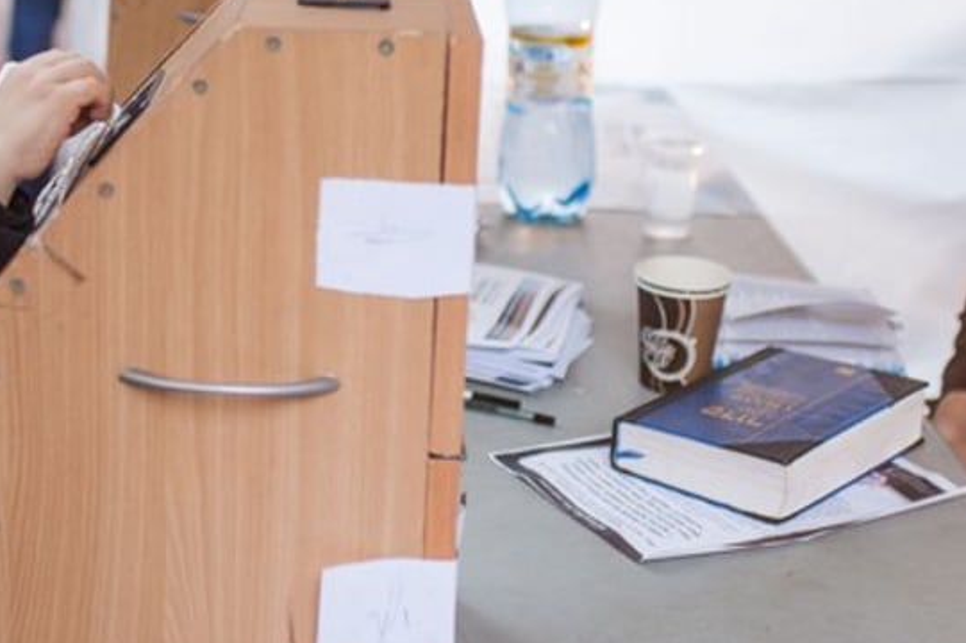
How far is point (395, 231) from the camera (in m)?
1.159
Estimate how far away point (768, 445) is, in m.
1.716
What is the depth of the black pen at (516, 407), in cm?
187.3
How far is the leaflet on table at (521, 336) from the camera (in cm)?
201.8
